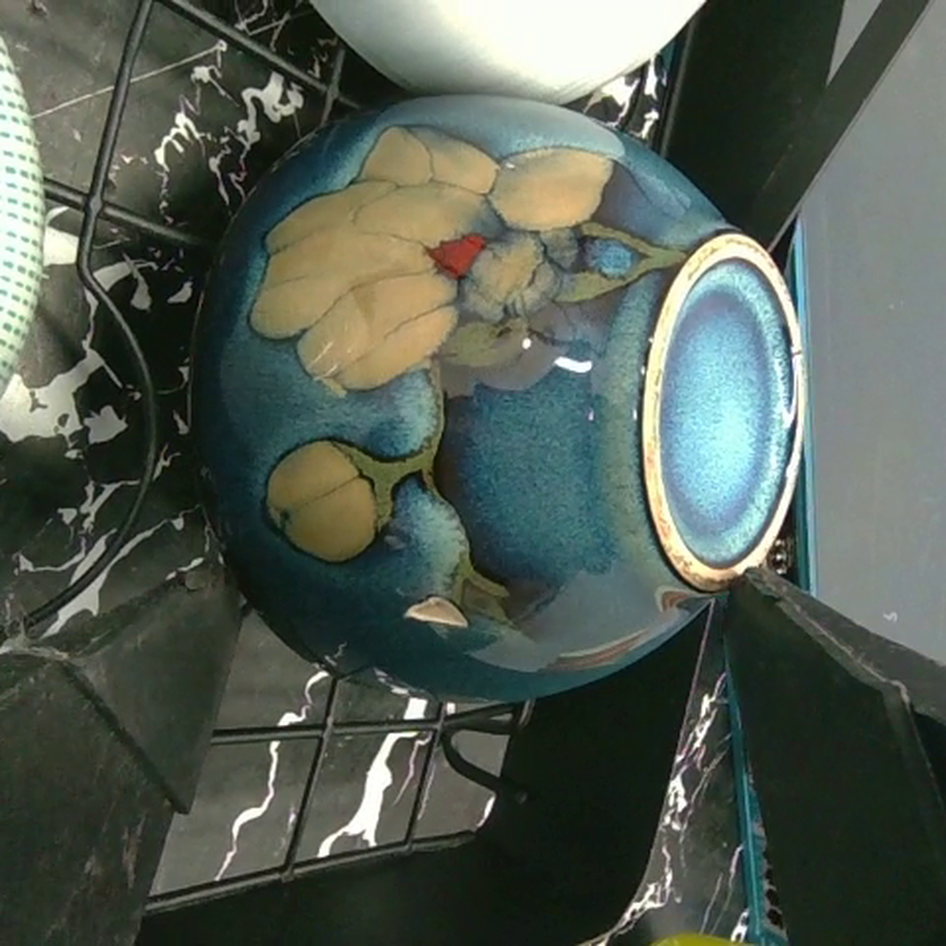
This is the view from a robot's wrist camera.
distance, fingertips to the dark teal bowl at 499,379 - 46 millimetres.
